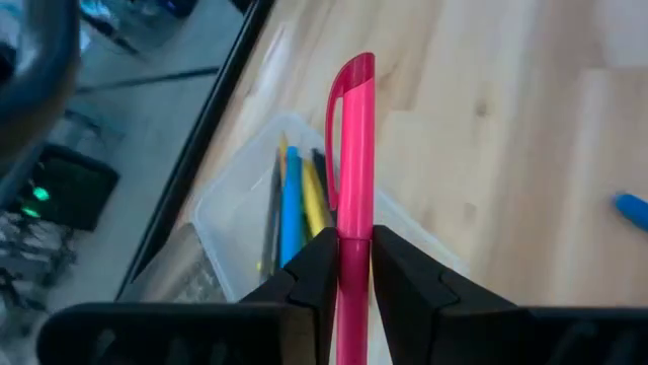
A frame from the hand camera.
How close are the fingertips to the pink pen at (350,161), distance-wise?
about 2.8 centimetres

